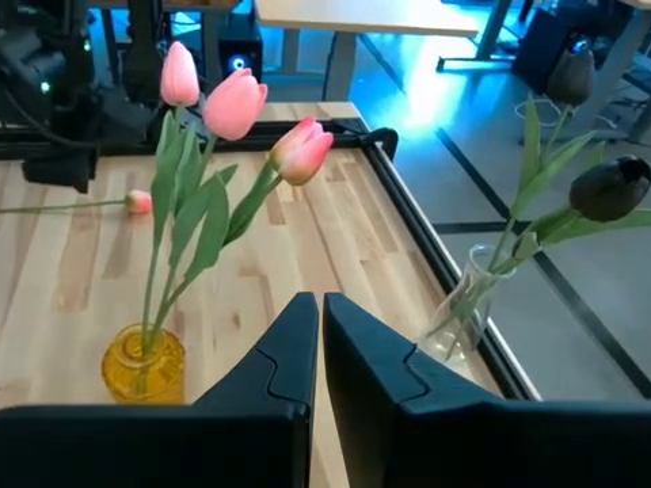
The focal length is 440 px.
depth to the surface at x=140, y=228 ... 61.1 centimetres.
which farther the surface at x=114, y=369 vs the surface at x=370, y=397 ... The surface at x=114, y=369.
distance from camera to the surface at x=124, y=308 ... 51.0 centimetres.
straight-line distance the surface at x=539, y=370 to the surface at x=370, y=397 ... 171.5 centimetres.
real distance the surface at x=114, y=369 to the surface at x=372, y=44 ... 384.9 centimetres.
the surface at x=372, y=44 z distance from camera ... 372.6 centimetres.
